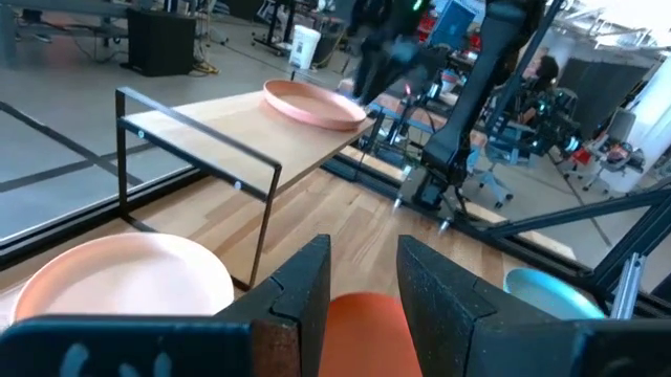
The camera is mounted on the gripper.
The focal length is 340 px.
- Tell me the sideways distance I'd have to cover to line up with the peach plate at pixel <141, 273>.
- left by 23.6 cm
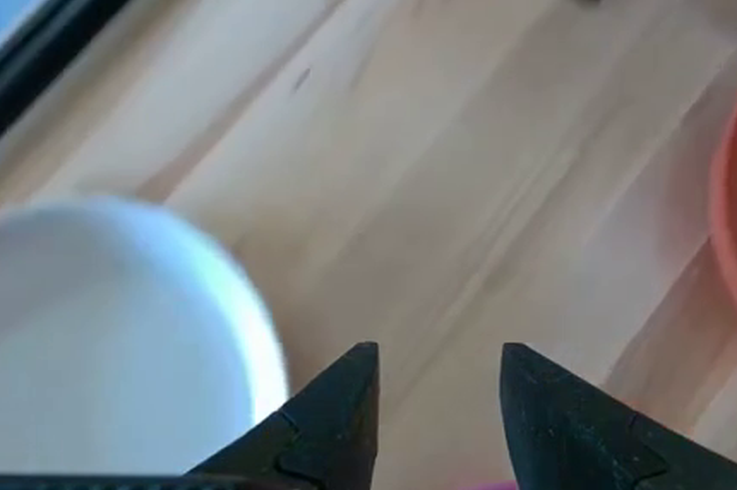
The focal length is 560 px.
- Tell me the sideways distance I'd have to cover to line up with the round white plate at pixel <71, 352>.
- left by 17.1 cm
